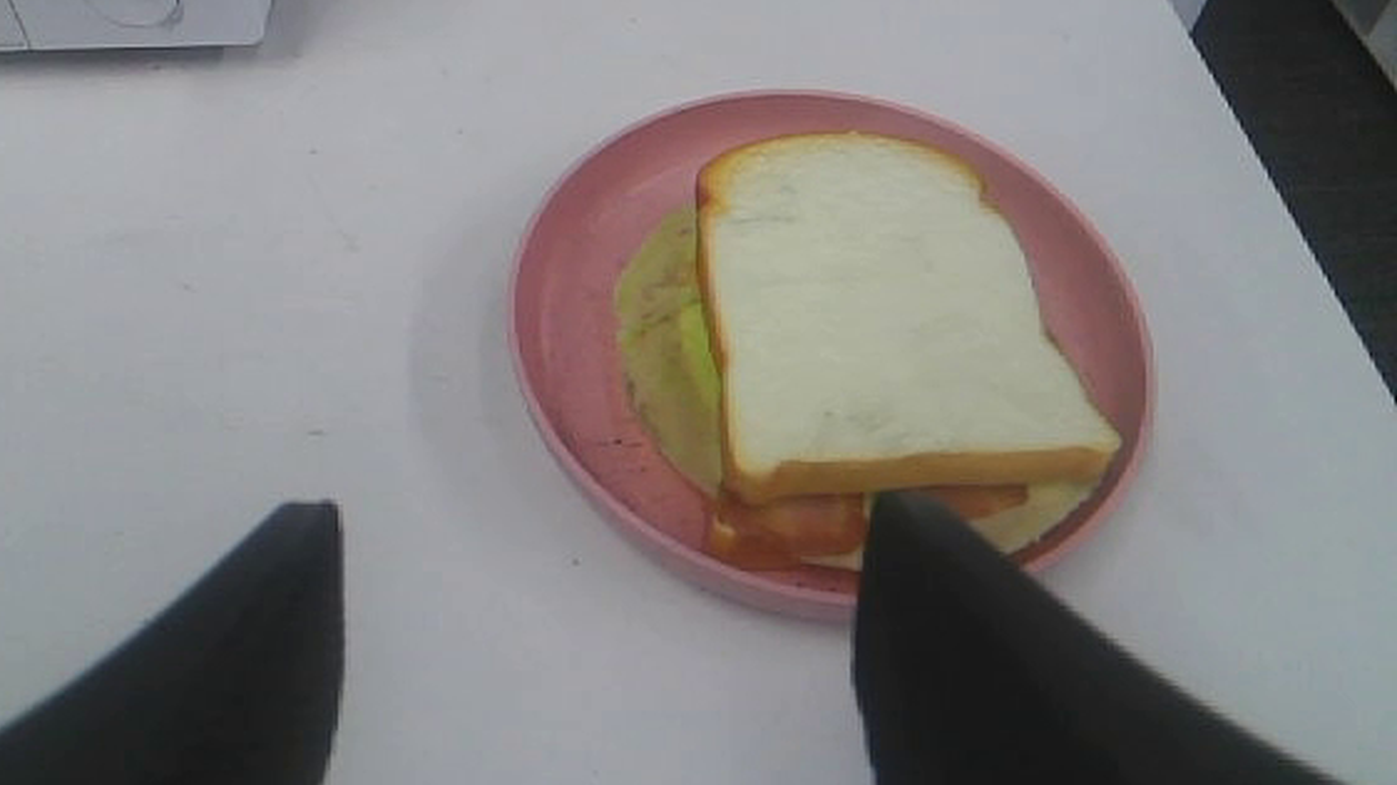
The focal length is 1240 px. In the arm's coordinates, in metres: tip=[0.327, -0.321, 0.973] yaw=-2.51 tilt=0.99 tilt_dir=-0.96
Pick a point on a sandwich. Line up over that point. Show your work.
Sandwich: pixel (876, 326)
Going straight down, the gripper lands: below the picture
Error right in the picture ≈ 0.094 m
Error up in the picture ≈ 0.157 m
Picture right, in the arm's axes = (cos(yaw), sin(yaw)) = (cos(-2.51), sin(-2.51)) = (-0.807, -0.590)
Picture up, in the arm's axes = (-sin(yaw), cos(yaw)) = (0.590, -0.807)
Move = error right * picture right + error up * picture up = 0.094 * (-0.807, -0.590) + 0.157 * (0.590, -0.807) = (0.017, -0.182) m
Goal = tip + move = (0.327, -0.321) + (0.017, -0.182) = (0.344, -0.503) m
Distance to move = sqrt(0.017^2 + (-0.182)^2) = 0.183 m
Already lined up (within 0.02 m)? 0.183 >= 0.02, so no
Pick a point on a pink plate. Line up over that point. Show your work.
Pink plate: pixel (572, 252)
Going straight down, the gripper lands: below the picture
Error right in the picture ≈ 0.004 m
Error up in the picture ≈ 0.217 m
Picture right, in the arm's axes = (cos(yaw), sin(yaw)) = (cos(-2.51), sin(-2.51)) = (-0.807, -0.590)
Picture up, in the arm's axes = (-sin(yaw), cos(yaw)) = (0.590, -0.807)
Move = error right * picture right + error up * picture up = 0.004 * (-0.807, -0.590) + 0.217 * (0.590, -0.807) = (0.125, -0.177) m
Goal = tip + move = (0.327, -0.321) + (0.125, -0.177) = (0.452, -0.498) m
Distance to move = sqrt(0.125^2 + (-0.177)^2) = 0.217 m
Already lined up (within 0.02 m)? 0.217 >= 0.02, so no
